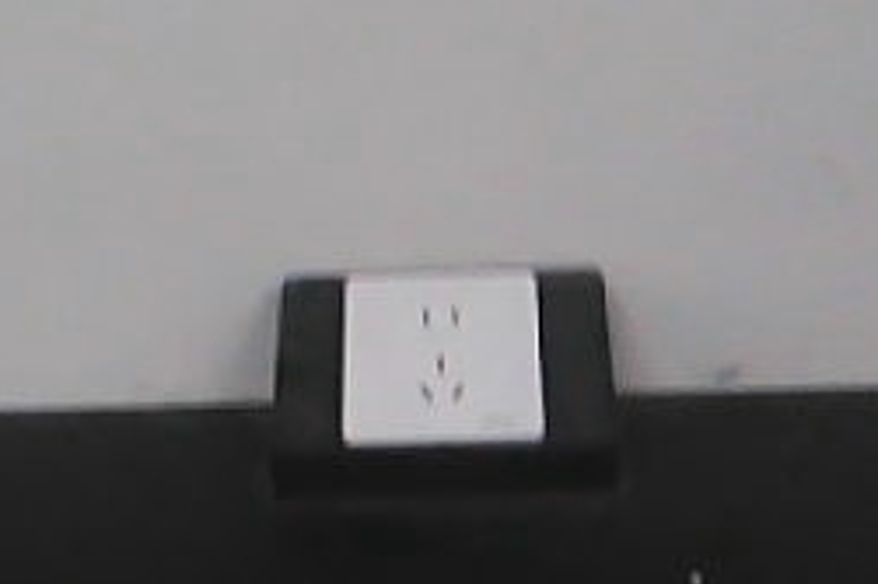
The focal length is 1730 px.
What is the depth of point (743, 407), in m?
0.795
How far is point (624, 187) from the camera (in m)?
0.774
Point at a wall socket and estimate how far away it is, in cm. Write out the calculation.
Position in the image: (442, 347)
Edges: (344, 358), (540, 358)
Apparent span = 540 − 344 = 196 px
Real span ≈ 8.5 cm
Distance = focal length × real span ÷ apparent span = 1730 × 8.5 ÷ 196 = 75.0 cm
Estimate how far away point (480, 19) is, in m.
0.746
